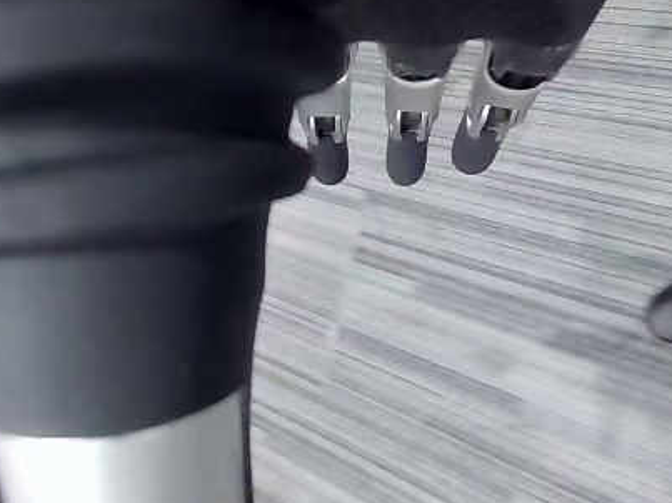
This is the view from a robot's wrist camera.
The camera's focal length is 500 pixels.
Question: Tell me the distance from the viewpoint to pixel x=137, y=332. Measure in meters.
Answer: About 0.059 meters.

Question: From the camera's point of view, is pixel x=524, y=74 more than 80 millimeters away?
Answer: yep

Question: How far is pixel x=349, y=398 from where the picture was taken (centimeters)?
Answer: Pixel x=349, y=398 sits about 74.6 centimeters away.

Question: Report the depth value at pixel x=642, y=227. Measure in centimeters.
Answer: I'd estimate 52.9 centimeters.

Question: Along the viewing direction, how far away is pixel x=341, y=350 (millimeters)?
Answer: Pixel x=341, y=350 sits about 756 millimeters away.

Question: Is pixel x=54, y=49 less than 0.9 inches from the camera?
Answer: nope

